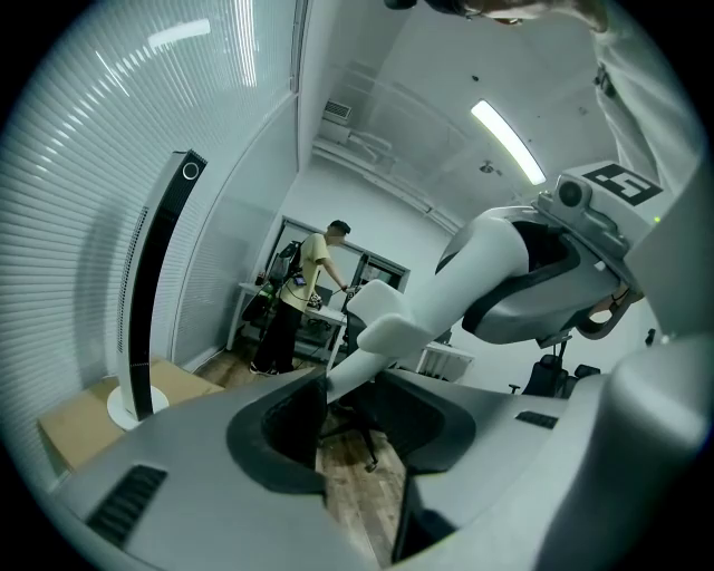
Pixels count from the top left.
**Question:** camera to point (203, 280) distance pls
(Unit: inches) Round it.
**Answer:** 38 inches

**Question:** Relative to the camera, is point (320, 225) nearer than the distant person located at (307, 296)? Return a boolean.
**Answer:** False

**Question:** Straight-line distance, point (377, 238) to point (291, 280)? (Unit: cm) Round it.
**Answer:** 178 centimetres

